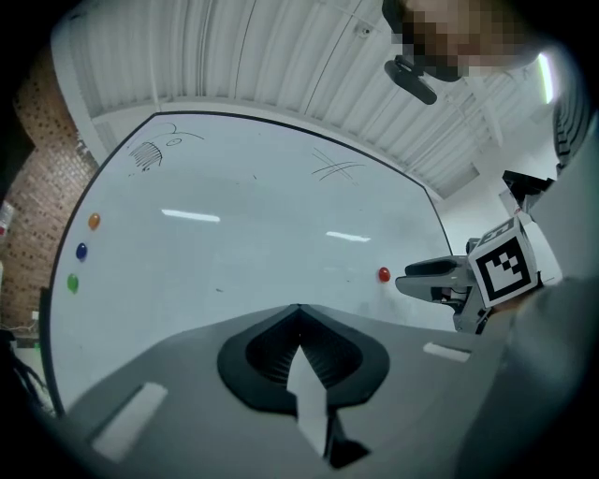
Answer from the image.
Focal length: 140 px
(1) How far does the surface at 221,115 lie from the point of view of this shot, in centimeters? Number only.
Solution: 31
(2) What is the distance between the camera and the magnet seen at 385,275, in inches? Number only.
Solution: 10
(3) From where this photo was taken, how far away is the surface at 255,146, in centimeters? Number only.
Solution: 29
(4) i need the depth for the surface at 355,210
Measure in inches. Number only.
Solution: 12
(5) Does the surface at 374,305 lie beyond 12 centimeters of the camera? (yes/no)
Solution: Yes
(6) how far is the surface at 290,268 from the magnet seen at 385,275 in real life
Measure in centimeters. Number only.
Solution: 19
